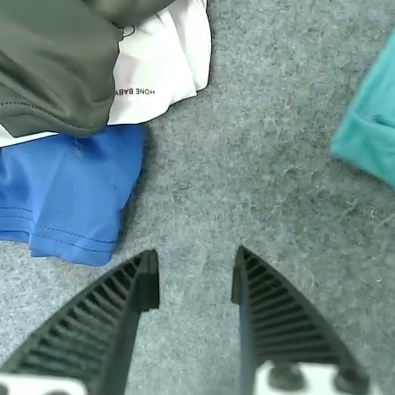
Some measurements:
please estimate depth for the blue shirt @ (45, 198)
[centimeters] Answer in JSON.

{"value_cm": 22.9}

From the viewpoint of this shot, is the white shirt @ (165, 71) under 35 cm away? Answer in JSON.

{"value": true}

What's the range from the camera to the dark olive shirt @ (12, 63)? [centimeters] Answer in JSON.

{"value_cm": 20.3}

